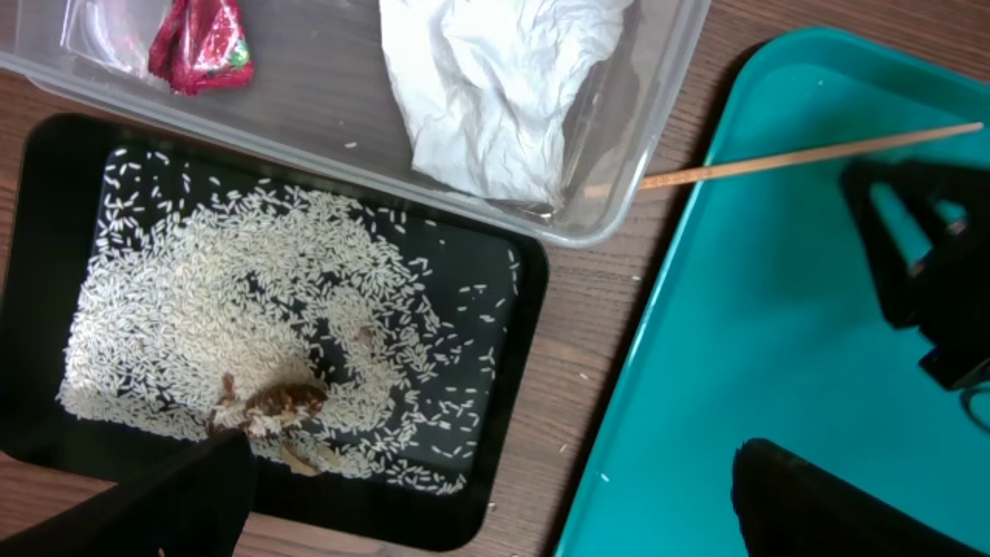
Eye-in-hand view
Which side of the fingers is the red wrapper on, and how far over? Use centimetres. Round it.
left by 15 cm
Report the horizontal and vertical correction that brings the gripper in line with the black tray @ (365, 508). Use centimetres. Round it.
left by 8 cm, down by 20 cm
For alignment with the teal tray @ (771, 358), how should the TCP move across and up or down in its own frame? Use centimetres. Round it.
right by 17 cm, down by 11 cm
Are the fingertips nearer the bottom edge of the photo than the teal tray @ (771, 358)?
yes
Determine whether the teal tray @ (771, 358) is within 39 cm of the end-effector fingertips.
yes
